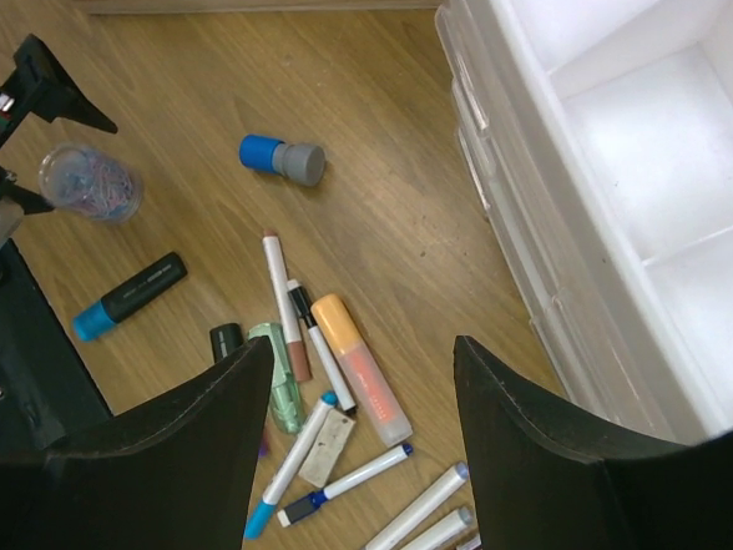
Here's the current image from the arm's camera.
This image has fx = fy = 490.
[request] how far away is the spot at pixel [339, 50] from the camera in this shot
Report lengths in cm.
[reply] 41.9
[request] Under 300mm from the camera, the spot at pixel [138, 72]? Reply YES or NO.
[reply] NO
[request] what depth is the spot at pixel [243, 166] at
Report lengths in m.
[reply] 0.421
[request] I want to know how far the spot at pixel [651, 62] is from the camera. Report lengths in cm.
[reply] 15.6
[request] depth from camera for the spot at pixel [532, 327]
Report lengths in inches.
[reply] 13.4
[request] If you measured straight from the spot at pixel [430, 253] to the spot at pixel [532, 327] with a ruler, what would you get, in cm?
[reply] 9.2
